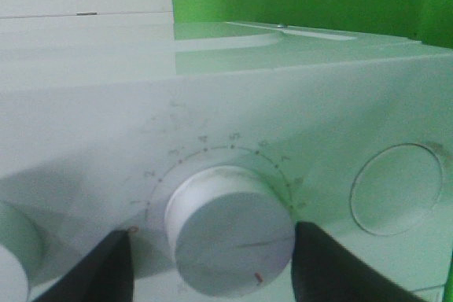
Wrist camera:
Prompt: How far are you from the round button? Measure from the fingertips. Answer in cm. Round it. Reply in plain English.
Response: From the end effector fingertips to the round button it is 7 cm.

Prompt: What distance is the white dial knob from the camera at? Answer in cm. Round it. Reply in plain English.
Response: Looking through the camera, the white dial knob is about 11 cm away.

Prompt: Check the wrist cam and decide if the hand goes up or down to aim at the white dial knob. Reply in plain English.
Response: In my own camera frame, to point at the white dial knob I have to go up.

